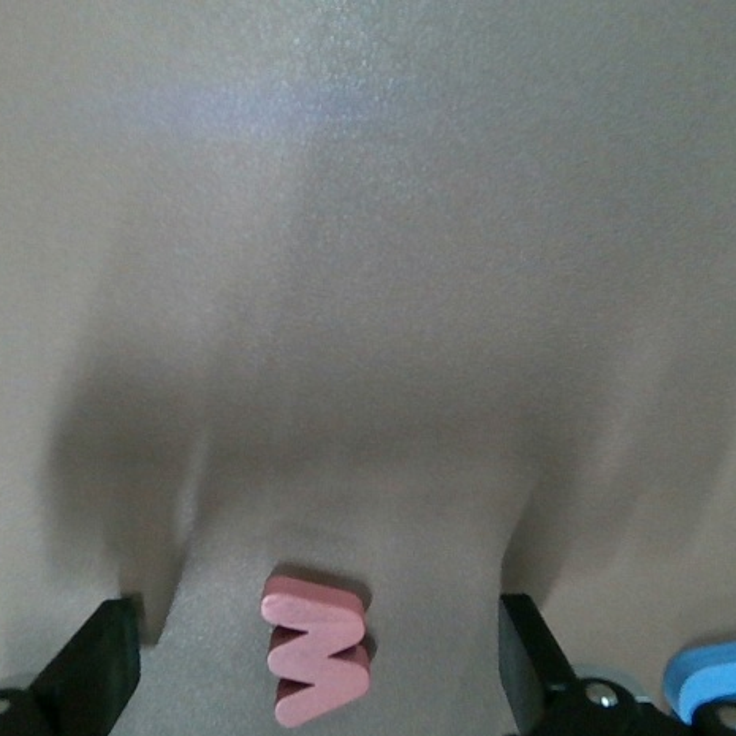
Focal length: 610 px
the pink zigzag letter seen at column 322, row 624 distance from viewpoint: 142 mm
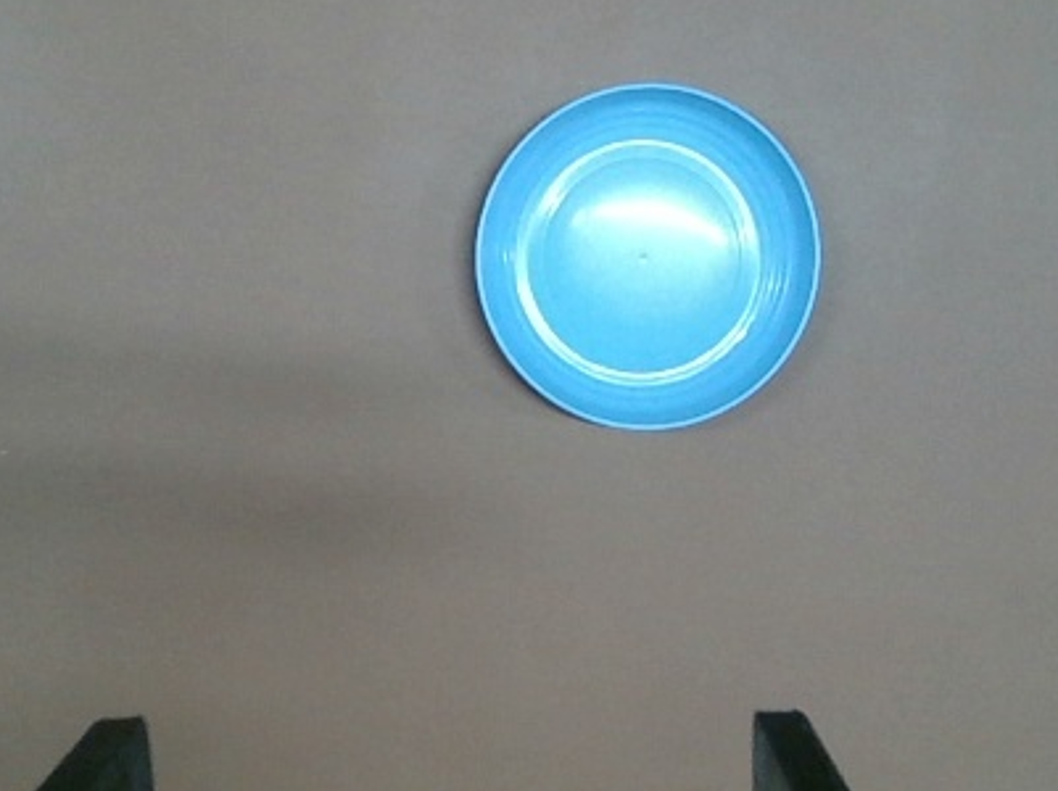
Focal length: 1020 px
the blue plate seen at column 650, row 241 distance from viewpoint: 599 mm
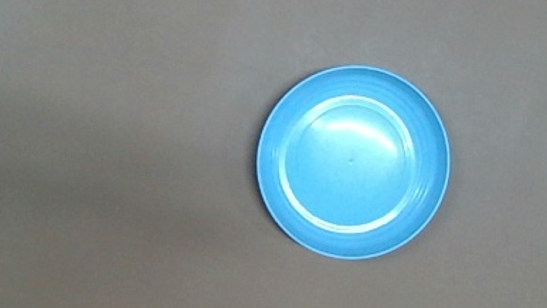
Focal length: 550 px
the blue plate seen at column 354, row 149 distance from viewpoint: 572 mm
